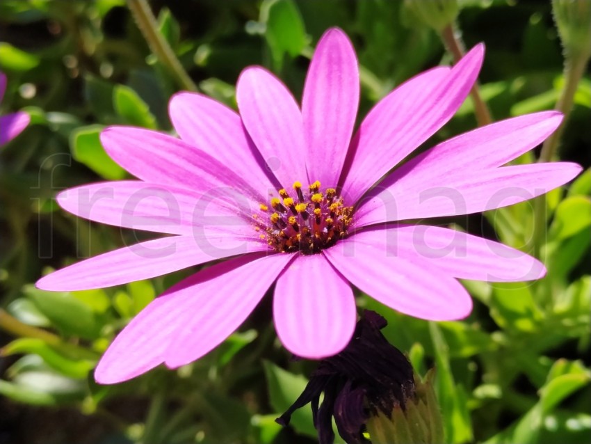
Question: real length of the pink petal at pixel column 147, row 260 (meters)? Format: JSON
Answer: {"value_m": 0.03}

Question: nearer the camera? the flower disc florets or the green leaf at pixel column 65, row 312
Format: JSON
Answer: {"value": "flower disc florets"}

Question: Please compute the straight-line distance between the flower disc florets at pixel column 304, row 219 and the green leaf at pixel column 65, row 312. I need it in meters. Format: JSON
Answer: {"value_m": 0.05}

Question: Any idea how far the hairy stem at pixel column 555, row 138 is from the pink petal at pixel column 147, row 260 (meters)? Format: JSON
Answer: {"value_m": 0.06}

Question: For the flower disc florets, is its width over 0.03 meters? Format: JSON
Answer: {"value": false}

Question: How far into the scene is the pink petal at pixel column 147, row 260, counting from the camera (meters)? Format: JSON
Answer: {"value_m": 0.11}

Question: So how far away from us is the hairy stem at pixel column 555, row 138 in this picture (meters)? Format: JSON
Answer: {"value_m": 0.14}

